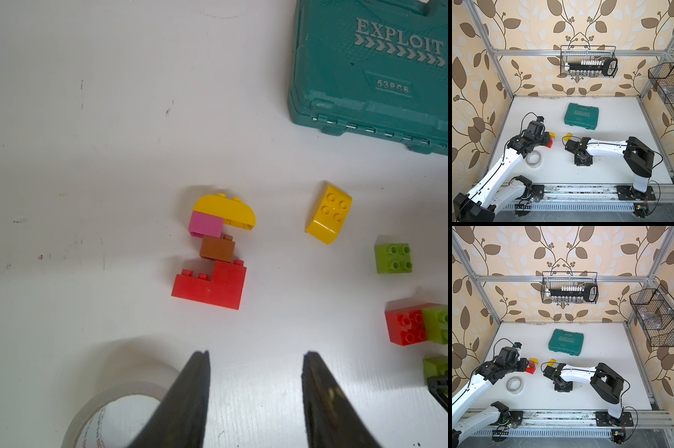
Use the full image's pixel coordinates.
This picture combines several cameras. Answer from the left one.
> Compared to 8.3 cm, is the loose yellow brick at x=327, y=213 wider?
No
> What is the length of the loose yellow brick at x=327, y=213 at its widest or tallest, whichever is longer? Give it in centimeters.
5.9 cm
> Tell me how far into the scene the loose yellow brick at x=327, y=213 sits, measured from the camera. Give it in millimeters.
277 mm
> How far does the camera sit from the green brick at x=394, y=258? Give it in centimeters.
28.3 cm
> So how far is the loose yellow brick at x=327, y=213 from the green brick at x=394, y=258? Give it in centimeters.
9.1 cm
